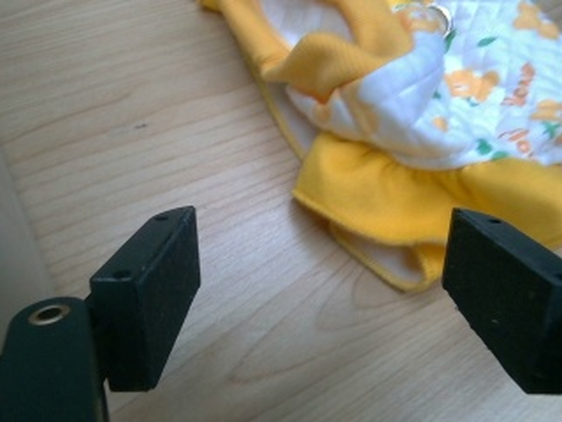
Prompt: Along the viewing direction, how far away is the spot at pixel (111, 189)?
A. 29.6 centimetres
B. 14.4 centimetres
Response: B.

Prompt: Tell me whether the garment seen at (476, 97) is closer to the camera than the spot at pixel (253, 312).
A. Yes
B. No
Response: B.

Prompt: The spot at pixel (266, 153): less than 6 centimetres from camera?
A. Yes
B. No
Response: B.

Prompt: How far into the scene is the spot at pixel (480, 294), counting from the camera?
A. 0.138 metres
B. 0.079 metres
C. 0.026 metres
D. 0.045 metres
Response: B.

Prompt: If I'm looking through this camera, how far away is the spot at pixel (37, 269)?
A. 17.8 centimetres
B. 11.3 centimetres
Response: B.

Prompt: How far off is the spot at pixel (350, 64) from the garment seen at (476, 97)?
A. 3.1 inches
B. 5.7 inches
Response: A.

